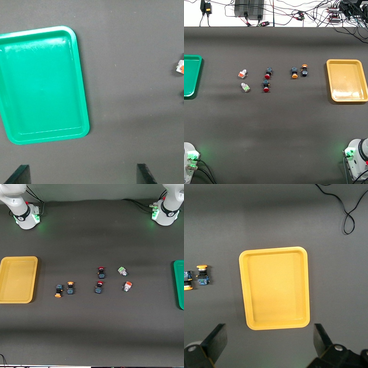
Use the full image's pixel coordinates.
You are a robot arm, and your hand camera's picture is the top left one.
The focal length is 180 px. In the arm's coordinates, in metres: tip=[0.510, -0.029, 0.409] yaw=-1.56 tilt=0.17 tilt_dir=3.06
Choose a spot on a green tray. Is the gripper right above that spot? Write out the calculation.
Green tray: at (35, 84)
Where the gripper would land: (94, 93)
Gap right in the picture ≈ -0.178 m
Gap up in the picture ≈ 0.033 m
Picture right, in the arm's axes = (cos(yaw), sin(yaw)) = (cos(-1.56), sin(-1.56)) = (0.011, -1.000)
Picture up, in the arm's axes = (-sin(yaw), cos(yaw)) = (1.000, 0.011)
Move = gap right · picture right + gap up · picture up = -0.178 · (0.011, -1.000) + 0.033 · (1.000, 0.011) = (0.031, 0.178) m
Target = tip + move = (0.510, -0.029) + (0.031, 0.178) = (0.541, 0.149) m
Length of the move = √(0.031² + 0.178²) = 0.181 m
Lined up (within 0.02 m)? 0.181 ≥ 0.02, so no
